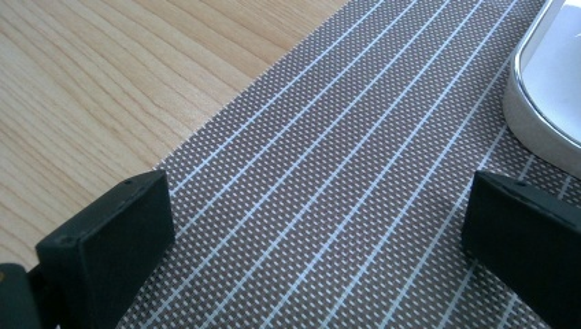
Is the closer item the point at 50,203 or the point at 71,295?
the point at 71,295

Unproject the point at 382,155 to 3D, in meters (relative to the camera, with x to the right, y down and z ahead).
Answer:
(0.034, -0.003, 0.108)

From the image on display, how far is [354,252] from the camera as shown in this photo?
9.3 centimetres

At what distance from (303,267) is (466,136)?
0.256 feet

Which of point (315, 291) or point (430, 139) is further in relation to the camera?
point (430, 139)

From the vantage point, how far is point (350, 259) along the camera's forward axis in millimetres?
92

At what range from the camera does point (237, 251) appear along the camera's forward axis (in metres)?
0.093

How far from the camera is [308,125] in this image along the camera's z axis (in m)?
0.114

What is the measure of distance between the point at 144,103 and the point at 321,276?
0.313ft

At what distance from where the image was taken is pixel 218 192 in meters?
0.102

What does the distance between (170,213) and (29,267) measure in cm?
5.0

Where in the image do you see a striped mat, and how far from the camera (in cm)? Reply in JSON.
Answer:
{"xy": [356, 170], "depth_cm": 10.6}

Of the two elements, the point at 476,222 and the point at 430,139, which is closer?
the point at 476,222

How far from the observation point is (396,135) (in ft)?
0.368

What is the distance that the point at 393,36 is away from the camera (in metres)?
0.136

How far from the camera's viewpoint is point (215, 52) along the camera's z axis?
133 mm

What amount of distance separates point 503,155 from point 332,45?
8.2 centimetres

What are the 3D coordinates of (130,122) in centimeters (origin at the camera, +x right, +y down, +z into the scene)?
(-6.2, -1.6, 11.6)
